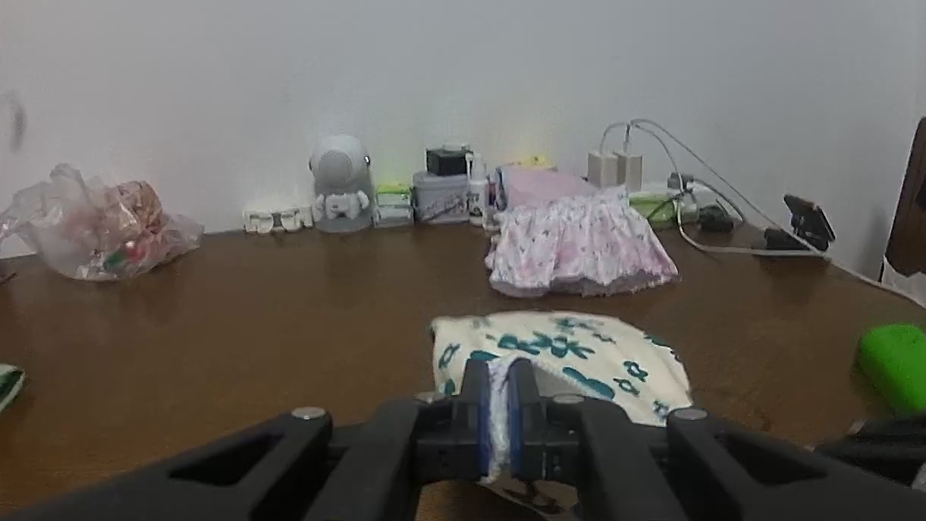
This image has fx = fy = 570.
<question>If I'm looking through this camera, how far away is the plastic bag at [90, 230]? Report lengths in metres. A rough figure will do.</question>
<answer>0.56 m.</answer>
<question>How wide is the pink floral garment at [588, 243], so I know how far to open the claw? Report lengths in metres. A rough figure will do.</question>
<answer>0.17 m.</answer>
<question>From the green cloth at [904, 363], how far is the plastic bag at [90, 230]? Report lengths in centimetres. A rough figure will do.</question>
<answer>83 cm.</answer>
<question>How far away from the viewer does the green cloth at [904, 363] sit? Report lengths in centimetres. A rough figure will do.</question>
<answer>32 cm.</answer>
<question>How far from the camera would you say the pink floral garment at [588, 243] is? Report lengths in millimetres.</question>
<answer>544 mm.</answer>
